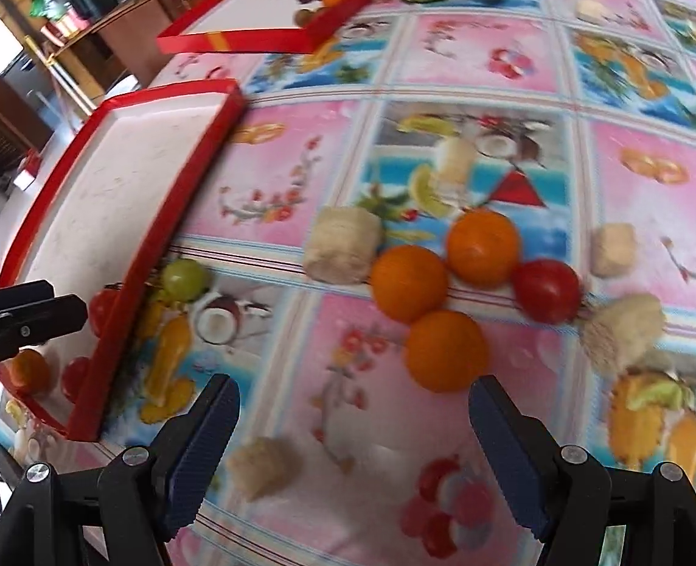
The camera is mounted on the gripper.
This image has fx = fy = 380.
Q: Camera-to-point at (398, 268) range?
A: Roughly 15.9 centimetres
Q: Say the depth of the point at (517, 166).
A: Roughly 19.8 centimetres
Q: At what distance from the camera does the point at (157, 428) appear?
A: Roughly 18.8 centimetres
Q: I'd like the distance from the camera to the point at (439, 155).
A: Roughly 21.5 centimetres
